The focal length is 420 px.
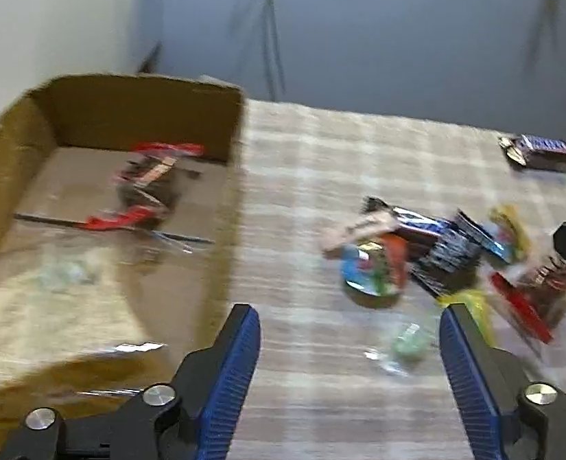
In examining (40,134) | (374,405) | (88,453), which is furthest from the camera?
(40,134)

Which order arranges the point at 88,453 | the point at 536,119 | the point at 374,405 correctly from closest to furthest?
the point at 88,453, the point at 374,405, the point at 536,119

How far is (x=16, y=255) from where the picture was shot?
241mm

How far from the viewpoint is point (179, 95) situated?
0.908ft

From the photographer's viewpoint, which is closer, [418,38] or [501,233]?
[501,233]

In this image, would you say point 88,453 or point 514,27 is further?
point 514,27

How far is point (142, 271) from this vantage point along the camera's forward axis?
242 mm

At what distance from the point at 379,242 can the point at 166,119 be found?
0.17 meters

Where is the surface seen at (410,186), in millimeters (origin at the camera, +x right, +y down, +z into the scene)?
(97, -33, 311)

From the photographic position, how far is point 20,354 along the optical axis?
0.395 ft

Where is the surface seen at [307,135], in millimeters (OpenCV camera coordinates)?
(19, -77, 340)

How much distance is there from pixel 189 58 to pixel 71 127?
522mm

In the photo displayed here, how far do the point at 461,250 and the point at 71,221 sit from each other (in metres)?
0.25

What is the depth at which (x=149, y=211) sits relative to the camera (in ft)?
0.77

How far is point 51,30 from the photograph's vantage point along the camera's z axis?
0.37 meters

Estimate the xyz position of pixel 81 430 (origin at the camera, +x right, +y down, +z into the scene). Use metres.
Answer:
(-0.044, 0.042, 0.074)

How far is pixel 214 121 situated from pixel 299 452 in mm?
214

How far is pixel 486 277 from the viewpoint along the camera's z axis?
257 millimetres

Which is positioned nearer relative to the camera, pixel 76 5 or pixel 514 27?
pixel 76 5

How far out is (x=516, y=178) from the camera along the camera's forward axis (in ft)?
1.08

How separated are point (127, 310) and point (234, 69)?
70.7 cm

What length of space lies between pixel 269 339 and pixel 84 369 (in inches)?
4.57

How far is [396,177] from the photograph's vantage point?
317 millimetres
